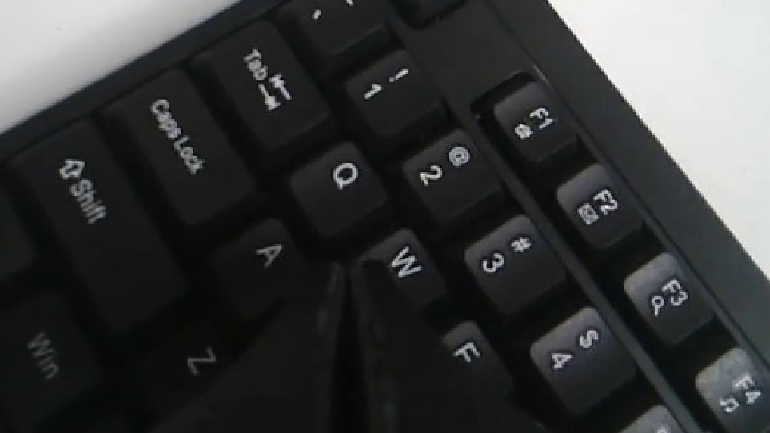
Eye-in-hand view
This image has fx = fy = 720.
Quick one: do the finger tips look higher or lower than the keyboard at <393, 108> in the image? In the image, the finger tips appear lower than the keyboard at <393, 108>.
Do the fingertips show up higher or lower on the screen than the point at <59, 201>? In the photo, the fingertips appear lower than the point at <59, 201>.
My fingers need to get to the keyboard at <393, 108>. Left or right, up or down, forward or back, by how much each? 10 millimeters to the right, 33 millimeters up and 29 millimeters forward to reach the keyboard at <393, 108>.
